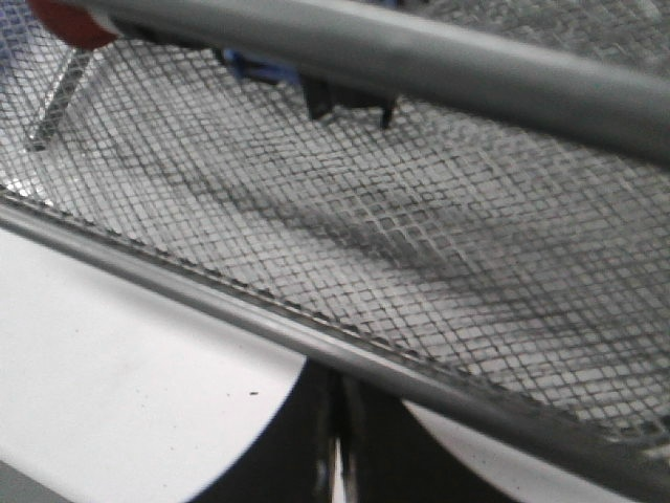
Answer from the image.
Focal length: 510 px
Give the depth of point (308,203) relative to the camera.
approx. 21.8 cm
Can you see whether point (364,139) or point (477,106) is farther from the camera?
point (364,139)
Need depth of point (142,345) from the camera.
approx. 21.0 cm
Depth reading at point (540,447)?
approx. 9.8 cm
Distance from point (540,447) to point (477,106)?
approx. 6.8 cm
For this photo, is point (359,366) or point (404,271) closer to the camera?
point (359,366)
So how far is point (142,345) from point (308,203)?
approx. 8.8 cm
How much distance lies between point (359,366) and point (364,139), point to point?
approx. 13.7 cm
